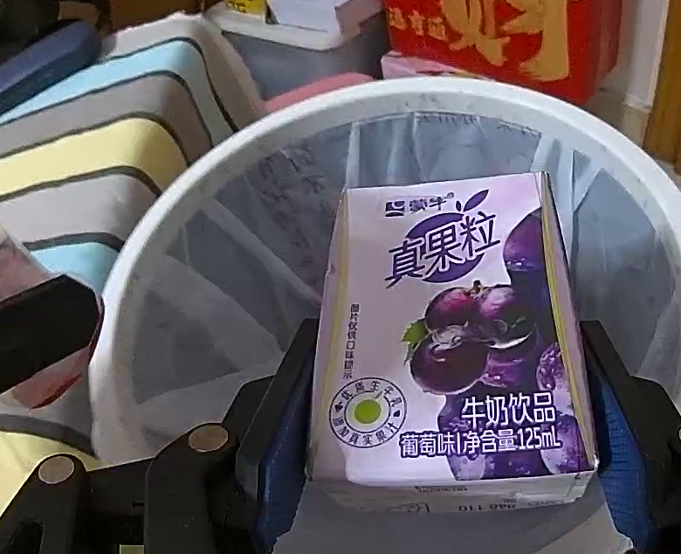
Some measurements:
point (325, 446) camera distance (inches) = 3.6
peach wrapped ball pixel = Peach wrapped ball not found
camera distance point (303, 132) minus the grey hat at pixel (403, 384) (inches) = No grey hat in this image
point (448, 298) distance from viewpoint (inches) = 4.0
